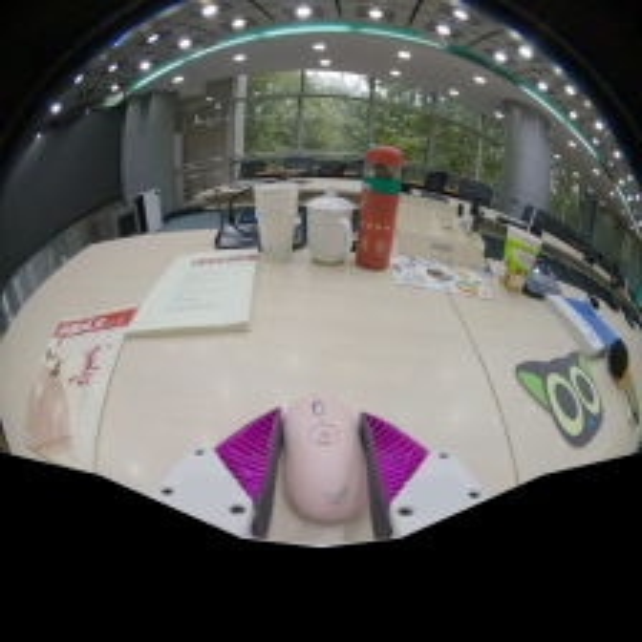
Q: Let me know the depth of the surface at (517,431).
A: Approximately 17.4 centimetres.
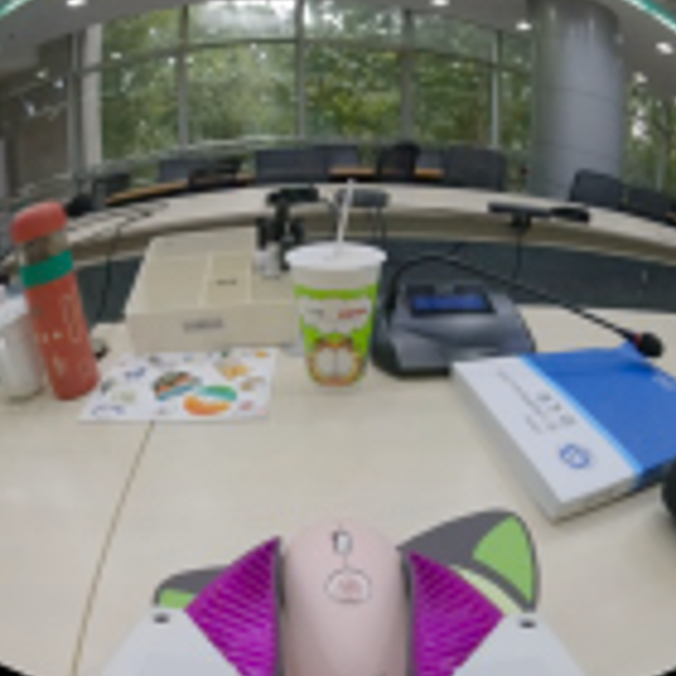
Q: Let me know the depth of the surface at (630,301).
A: Approximately 209.1 centimetres.
